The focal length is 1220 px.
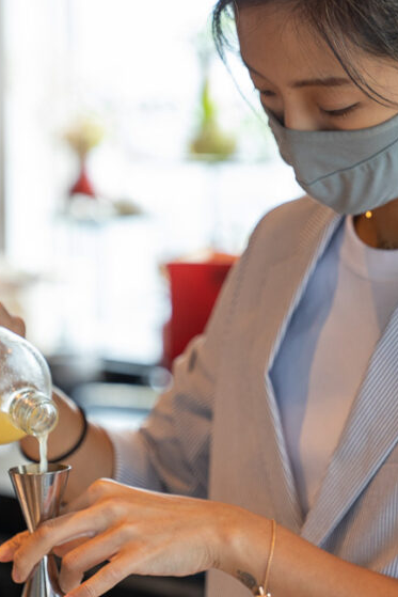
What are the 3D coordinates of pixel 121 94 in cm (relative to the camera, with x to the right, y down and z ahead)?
(-24, -64, 381)

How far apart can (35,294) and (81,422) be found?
1.24 meters

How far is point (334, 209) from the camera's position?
1.20 m

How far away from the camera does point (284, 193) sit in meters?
3.63

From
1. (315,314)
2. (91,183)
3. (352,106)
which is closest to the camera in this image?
(352,106)

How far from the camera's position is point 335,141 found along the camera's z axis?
1.12 m

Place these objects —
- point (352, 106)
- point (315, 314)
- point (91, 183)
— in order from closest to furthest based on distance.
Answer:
point (352, 106), point (315, 314), point (91, 183)

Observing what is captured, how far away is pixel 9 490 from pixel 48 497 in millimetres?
898

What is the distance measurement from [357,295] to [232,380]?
0.17m

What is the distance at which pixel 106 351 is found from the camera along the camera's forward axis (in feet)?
9.78

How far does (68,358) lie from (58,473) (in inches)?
61.6

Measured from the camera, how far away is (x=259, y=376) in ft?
4.28

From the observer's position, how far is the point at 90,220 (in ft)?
11.6

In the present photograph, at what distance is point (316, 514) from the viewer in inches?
46.2

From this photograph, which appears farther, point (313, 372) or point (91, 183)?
point (91, 183)

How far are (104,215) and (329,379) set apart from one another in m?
2.36

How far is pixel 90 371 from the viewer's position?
2528 millimetres

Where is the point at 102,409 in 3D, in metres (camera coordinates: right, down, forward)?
(-0.18, 0.21, 2.35)

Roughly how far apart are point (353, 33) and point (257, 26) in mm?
89

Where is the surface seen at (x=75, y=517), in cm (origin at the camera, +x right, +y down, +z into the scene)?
(-9, 17, 94)

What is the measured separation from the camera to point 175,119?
3730 millimetres

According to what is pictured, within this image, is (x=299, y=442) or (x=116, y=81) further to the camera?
(x=116, y=81)

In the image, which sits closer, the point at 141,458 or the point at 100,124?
the point at 141,458
